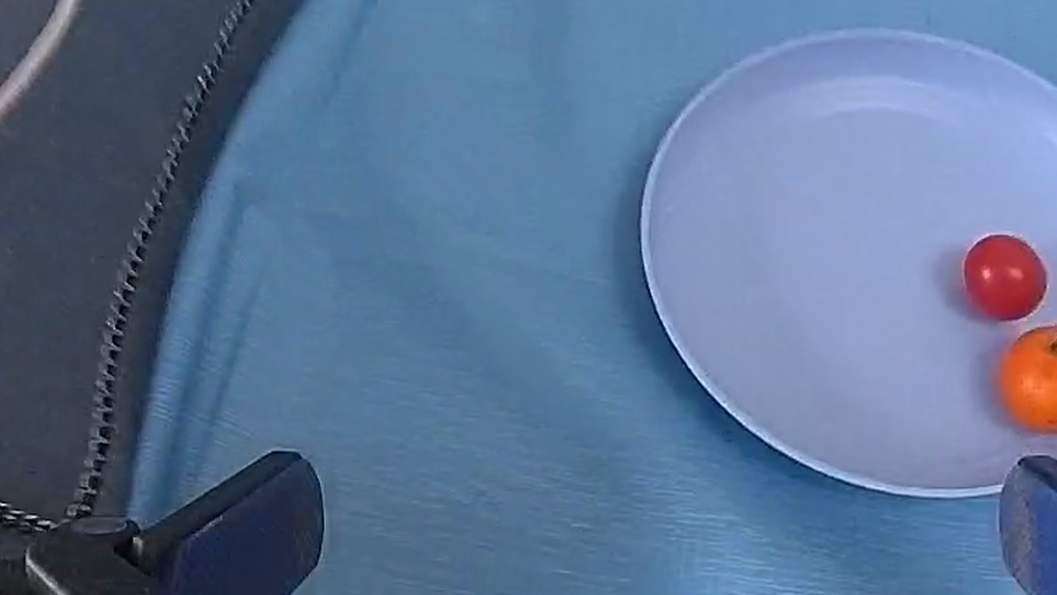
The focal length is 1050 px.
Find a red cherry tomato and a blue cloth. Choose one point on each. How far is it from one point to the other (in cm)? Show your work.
Red cherry tomato: pixel (1005, 278), depth ≈ 35.3 cm
Blue cloth: pixel (569, 550), depth ≈ 31.4 cm
Gap across the image ≈ 17.0 cm
Depth gap = 35.3 - 31.4 = 3.9 cm
Total distance = √(gap across the image² + depth gap²) = √(17.0² + 3.9²) = 17.4 cm
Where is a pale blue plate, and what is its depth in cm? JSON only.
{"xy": [819, 195], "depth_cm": 39.3}
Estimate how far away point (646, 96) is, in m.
0.423
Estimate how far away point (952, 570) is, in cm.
31.1
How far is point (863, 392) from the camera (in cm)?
34.9
